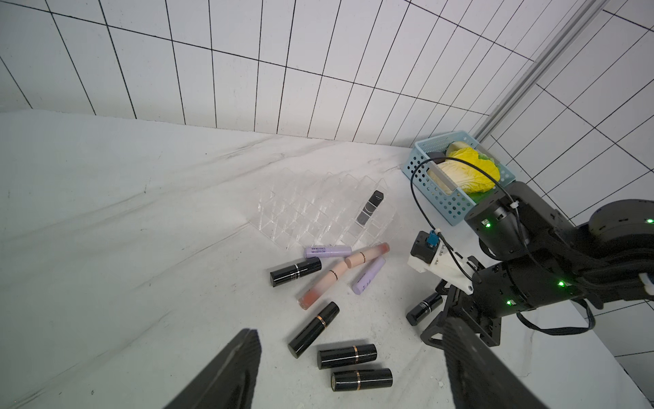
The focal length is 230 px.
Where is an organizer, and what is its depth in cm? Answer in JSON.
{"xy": [310, 205], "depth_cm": 43.8}
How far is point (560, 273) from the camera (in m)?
0.21
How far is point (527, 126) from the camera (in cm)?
67.3
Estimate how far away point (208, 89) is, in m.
0.44
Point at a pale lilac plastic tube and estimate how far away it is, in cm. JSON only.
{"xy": [380, 260], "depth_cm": 40.8}
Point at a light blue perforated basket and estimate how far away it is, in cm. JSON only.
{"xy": [455, 203], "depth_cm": 51.5}
